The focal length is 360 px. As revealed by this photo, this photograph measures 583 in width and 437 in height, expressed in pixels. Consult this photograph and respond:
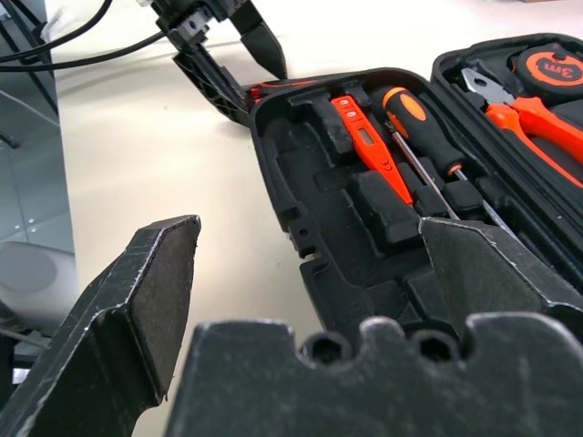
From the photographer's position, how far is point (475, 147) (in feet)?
0.772

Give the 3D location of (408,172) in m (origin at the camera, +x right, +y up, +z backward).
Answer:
(0.078, 0.028, -0.231)

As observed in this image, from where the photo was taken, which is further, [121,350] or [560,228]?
[560,228]

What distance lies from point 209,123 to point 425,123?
6.69 inches

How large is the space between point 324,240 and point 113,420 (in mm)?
164

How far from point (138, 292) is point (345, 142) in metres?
0.207

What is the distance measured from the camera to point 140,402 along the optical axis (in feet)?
0.220

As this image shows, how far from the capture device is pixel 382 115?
0.895ft

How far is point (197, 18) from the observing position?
0.253 m

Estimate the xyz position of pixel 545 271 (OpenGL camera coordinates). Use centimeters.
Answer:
(4.6, -1.0, -6.4)

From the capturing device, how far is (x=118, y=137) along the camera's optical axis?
0.296 meters

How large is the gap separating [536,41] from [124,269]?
37.0 cm

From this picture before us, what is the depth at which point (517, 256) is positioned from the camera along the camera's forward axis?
2.67 inches

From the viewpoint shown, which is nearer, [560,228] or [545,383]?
[545,383]

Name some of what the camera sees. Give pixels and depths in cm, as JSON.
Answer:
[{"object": "orange-and-black screwdriver", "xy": [428, 137], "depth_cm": 24.4}, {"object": "slim orange tester", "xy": [364, 137], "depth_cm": 24.7}]

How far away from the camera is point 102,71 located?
348mm

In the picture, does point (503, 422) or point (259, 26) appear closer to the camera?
point (503, 422)

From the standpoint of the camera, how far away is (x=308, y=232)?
0.648ft
